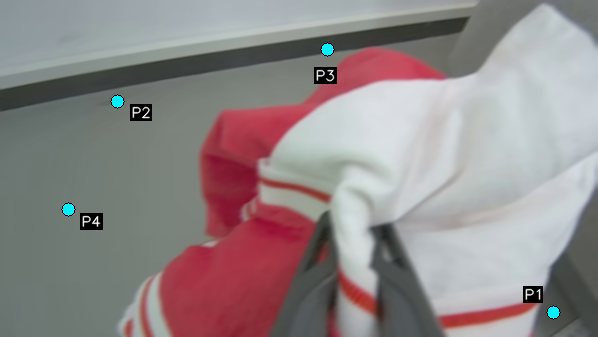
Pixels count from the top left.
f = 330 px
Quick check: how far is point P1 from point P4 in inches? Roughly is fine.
28

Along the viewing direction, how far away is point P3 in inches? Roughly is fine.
27

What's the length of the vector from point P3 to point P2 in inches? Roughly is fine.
15

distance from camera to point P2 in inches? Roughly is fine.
23

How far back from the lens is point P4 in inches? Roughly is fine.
19

